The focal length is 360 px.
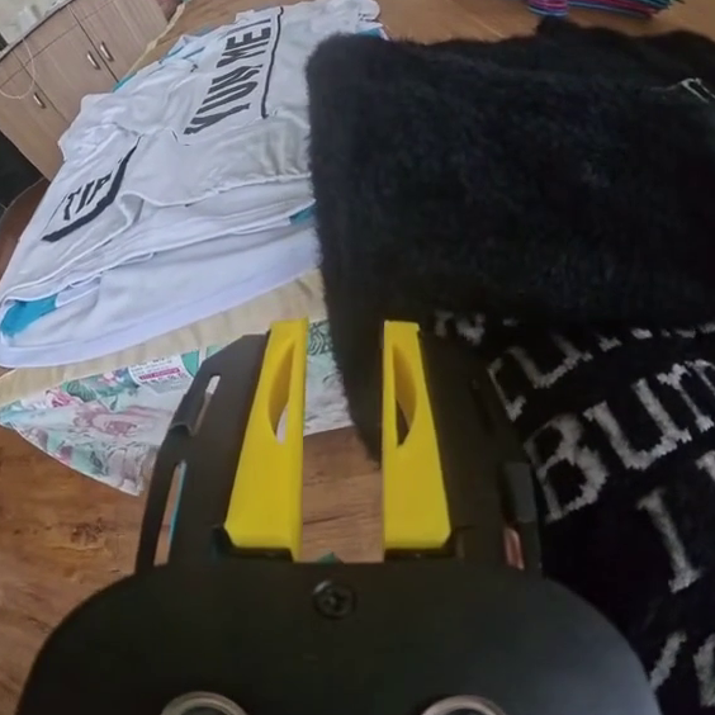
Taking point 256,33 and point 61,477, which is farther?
point 61,477

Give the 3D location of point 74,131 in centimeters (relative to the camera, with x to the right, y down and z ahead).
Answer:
(-53.9, -41.1, 45.4)

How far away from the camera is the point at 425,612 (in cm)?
4.9

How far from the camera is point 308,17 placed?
1.412 ft

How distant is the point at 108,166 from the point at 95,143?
146 mm

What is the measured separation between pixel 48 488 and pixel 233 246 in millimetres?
1253

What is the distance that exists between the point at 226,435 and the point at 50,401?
33.9cm

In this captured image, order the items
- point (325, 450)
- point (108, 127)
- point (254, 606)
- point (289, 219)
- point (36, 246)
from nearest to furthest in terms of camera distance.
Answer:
point (254, 606) < point (289, 219) < point (36, 246) < point (108, 127) < point (325, 450)

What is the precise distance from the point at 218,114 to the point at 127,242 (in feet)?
0.723

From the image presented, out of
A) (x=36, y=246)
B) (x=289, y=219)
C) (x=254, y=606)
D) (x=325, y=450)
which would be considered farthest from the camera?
(x=325, y=450)

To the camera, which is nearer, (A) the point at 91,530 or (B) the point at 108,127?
(B) the point at 108,127

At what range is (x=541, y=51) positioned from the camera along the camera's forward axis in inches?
10.58

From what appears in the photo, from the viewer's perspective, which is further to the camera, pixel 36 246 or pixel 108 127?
pixel 108 127

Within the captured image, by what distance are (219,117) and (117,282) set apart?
0.251m

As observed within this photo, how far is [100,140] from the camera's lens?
435 mm

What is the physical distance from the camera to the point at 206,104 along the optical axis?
0.385 m

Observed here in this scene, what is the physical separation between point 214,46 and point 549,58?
59.6 cm

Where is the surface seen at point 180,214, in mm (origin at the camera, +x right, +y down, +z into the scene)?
(-155, -122, 273)

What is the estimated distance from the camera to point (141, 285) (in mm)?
259

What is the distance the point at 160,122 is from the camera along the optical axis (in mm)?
384

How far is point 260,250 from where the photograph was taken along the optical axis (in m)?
0.243

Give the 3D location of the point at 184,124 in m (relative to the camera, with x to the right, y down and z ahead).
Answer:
(-0.224, -0.294, 0.363)

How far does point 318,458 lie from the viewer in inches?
31.07
